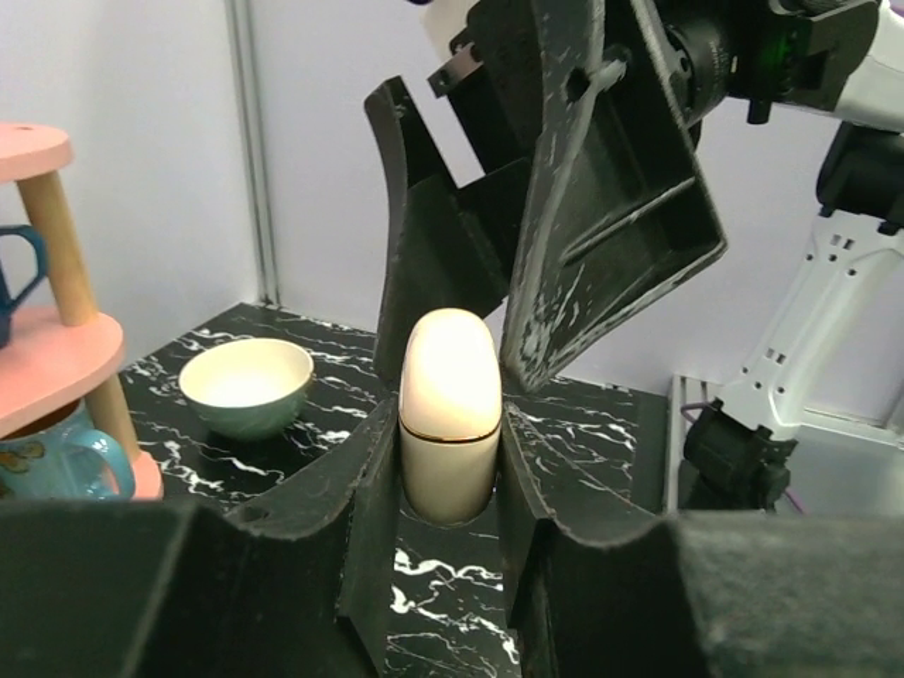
Query: Determine whether the cream bowl at (246, 387) is narrower than 0.06 meters. Write 1 for yes and 0 for no.
Result: 0
Query: Tell me the distance from the viewpoint to the dark blue mug at (10, 302).
Result: 0.447 meters.
